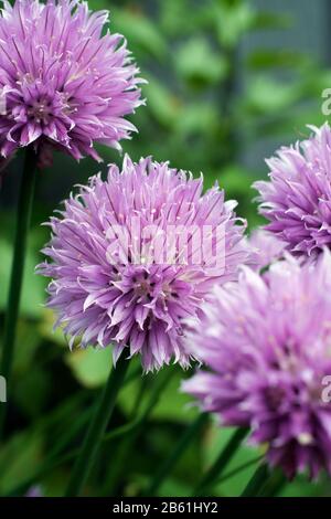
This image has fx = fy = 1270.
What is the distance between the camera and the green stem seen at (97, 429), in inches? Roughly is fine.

9 inches

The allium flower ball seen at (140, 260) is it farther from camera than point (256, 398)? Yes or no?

yes

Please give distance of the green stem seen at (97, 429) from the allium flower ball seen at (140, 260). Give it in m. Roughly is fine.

0.03 metres

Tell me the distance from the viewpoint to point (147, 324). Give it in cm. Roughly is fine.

22 centimetres

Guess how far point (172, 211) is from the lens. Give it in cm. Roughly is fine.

21 centimetres

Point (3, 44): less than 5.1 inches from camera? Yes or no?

no

